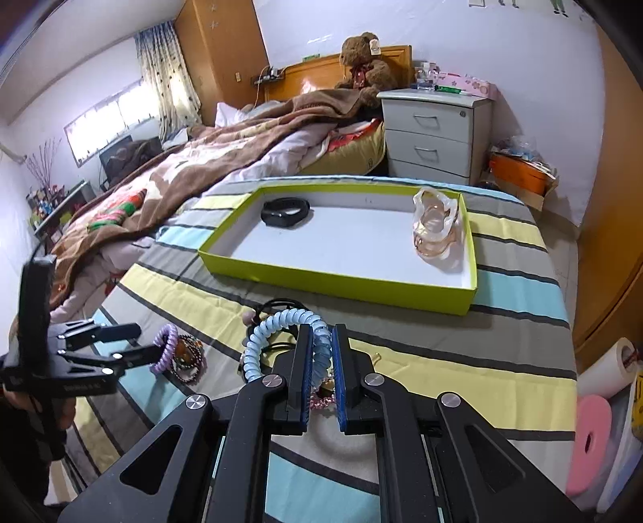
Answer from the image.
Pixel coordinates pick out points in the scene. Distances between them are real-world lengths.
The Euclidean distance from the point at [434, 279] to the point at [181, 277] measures 0.294 metres.
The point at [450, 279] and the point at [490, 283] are 0.043 metres apart.
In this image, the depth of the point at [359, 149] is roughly 0.919 metres.
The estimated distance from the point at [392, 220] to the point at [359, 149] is 0.775 metres.
